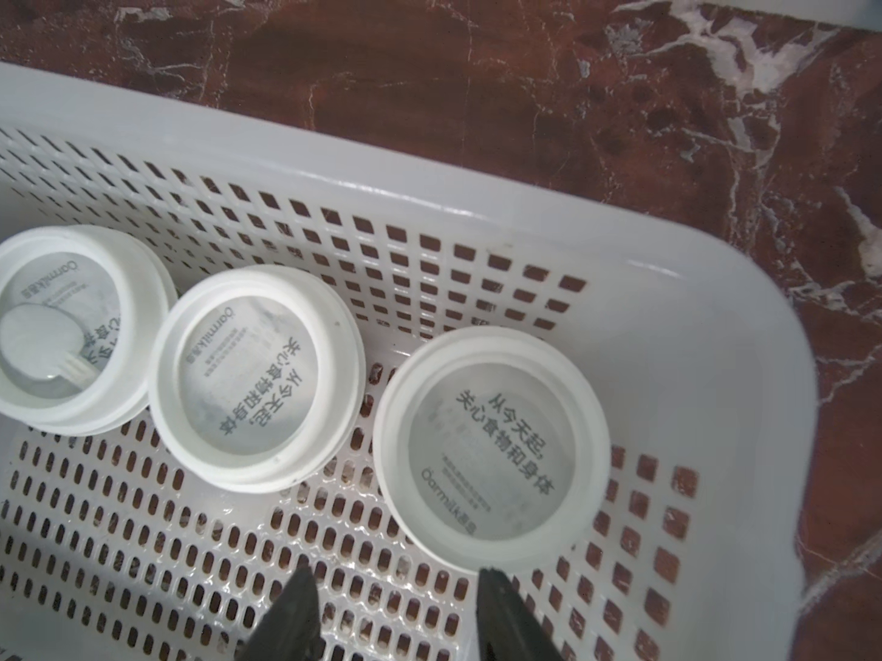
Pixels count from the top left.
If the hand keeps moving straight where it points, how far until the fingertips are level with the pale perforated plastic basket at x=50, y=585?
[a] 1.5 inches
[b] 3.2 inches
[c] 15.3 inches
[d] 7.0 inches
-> b
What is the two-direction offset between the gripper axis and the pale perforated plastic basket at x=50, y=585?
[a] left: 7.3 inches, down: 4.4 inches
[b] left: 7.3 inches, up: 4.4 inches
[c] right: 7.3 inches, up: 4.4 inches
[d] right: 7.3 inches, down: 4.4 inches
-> a
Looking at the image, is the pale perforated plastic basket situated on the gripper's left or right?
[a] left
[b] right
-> a
